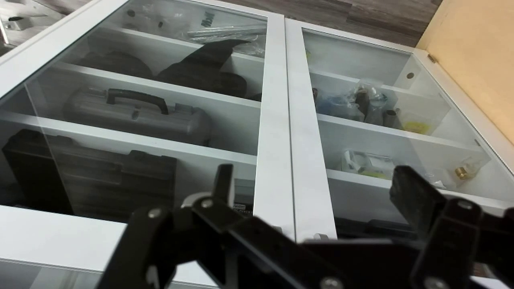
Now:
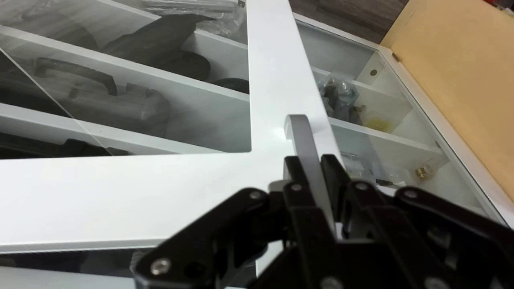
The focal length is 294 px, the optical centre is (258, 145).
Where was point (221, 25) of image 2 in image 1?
[256, 46]
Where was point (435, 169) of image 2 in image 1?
[477, 168]
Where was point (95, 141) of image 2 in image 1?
[152, 151]
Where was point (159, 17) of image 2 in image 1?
[201, 45]
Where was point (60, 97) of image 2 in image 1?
[125, 118]
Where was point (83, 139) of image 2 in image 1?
[143, 150]
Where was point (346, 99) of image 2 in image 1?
[378, 104]
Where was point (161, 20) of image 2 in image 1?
[203, 48]
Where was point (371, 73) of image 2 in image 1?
[407, 76]
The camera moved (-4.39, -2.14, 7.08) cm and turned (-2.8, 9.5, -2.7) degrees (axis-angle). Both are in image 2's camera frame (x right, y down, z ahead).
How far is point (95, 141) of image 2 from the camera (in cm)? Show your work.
In image 1: (152, 151)
Lens distortion: small
Without the rotation = (152, 151) rotated by (2.8, -9.5, 2.7) degrees = (93, 130)
Parallax in y = 130 - 141 = -11 px
Pixels from centre = 130 - 145 = -15 px
Depth = (focal length * move down - pixels from centre * move ahead) / parallax = (294 * (-2.14) - (-15) * 7.08) / (-11) = (-629.16 - (-106.2)) / (-11) = -522.96 / (-11) = 47.5 cm
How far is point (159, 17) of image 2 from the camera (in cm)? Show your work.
In image 1: (201, 45)
Lens distortion: small
Without the rotation = (201, 45) rotated by (2.8, -9.5, 2.7) degrees = (152, 20)
Parallax in x = 152 - 159 = -7 px, too small to triangulate
Depth ≈ 81.6 cm
